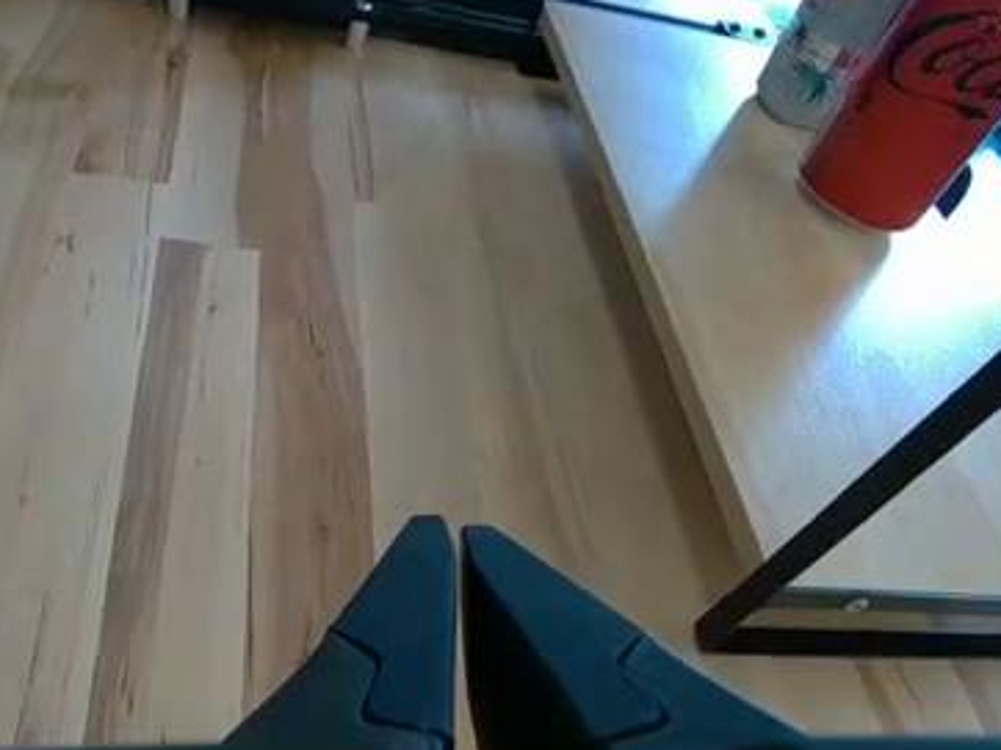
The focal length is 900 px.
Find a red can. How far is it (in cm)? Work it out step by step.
Pixel: (971, 40)
Edge pixels: (878, 46), (996, 124)
Size in pixels = √((996 − 878)² + (124 − 46)²) = 141 px
True size ≈ 6.3 cm
Distance = focal length × true size ÷ size in pixels = 900 × 6.3 ÷ 141 = 40.2 cm
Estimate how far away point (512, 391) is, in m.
0.383
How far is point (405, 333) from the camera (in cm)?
39.2
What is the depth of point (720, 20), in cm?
58.6
